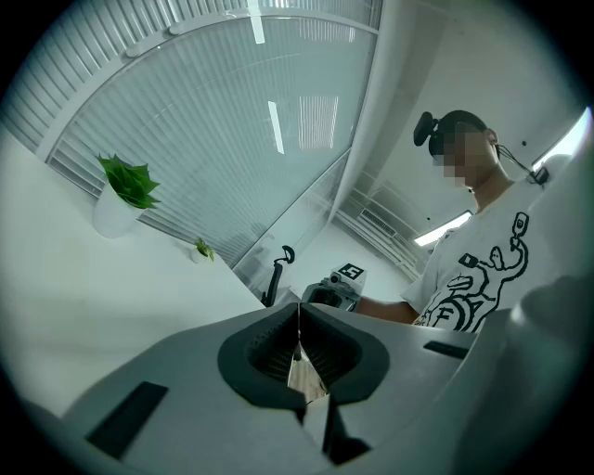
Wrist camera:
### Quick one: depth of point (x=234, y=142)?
0.44 meters

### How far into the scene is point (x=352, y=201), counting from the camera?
3.60 meters

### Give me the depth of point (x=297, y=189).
1.10 meters

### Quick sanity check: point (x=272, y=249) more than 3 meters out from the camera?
No

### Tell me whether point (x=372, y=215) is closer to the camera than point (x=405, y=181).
No

